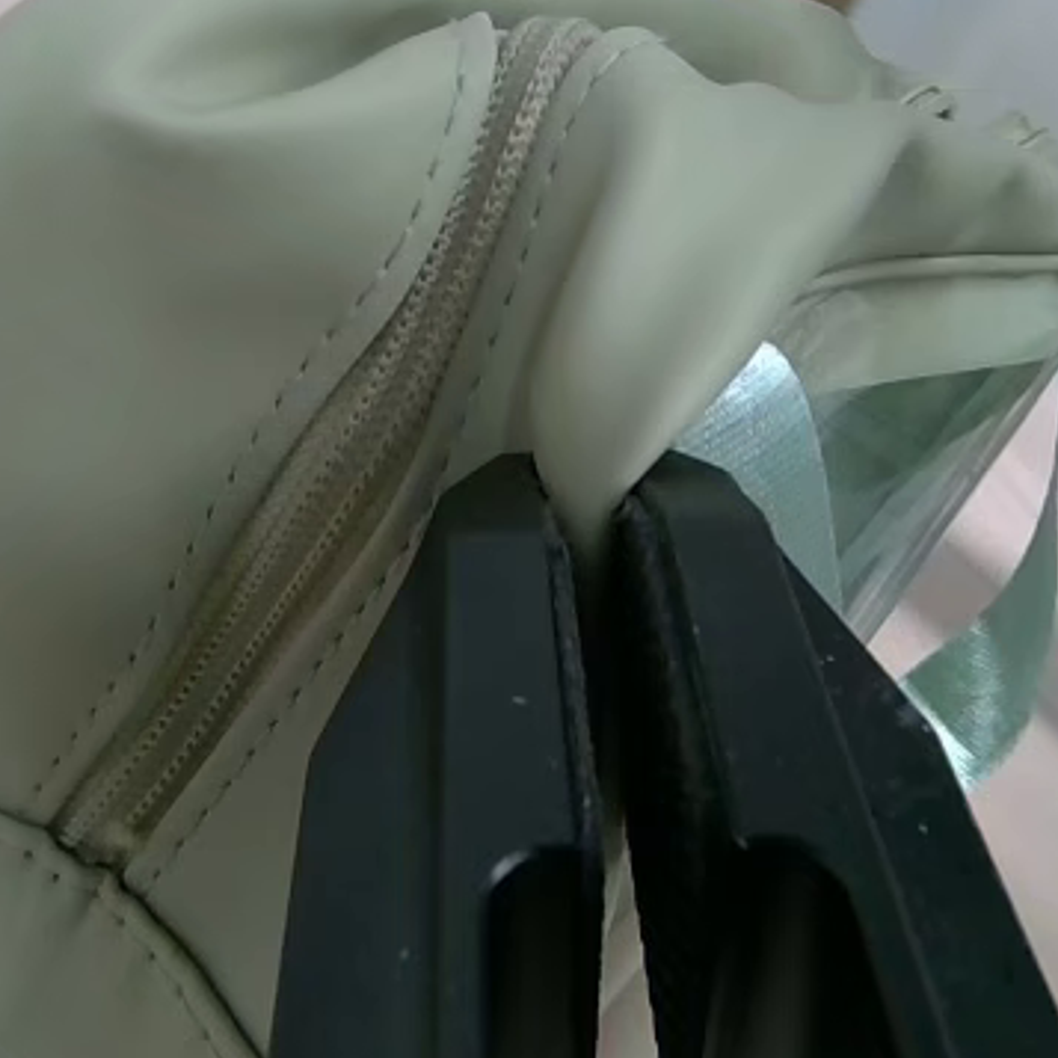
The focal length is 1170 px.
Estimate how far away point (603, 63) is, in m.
0.103
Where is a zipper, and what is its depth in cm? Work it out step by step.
Position in the image: (339, 481)
Edges: (128, 860), (598, 29)
Apparent span = sqrt((598 - 128)**2 + (860 - 29)**2) = 955 px
Real span ~ 8.8 cm
Distance from the camera = focal length * real span / apparent span = 1170 * 8.8 / 955 = 10.8 cm
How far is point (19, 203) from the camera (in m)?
0.105
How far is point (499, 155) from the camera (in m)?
0.100
